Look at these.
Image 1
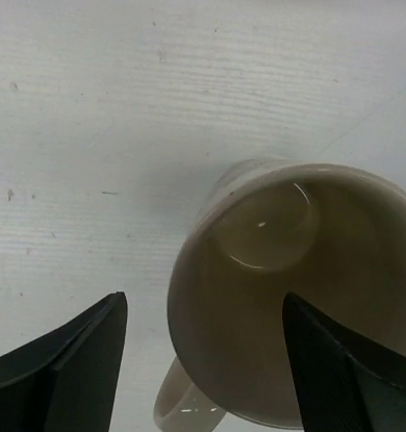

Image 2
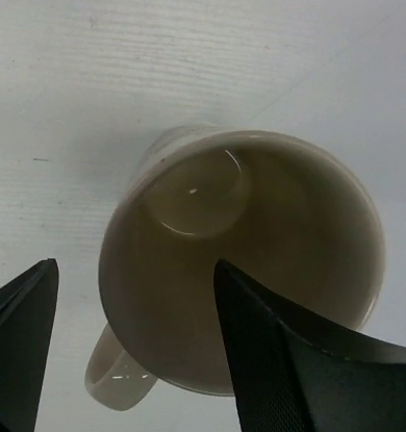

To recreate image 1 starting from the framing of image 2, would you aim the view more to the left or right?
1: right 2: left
2
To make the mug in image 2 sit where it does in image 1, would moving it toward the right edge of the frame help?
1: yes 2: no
1
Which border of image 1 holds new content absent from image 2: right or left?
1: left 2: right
1
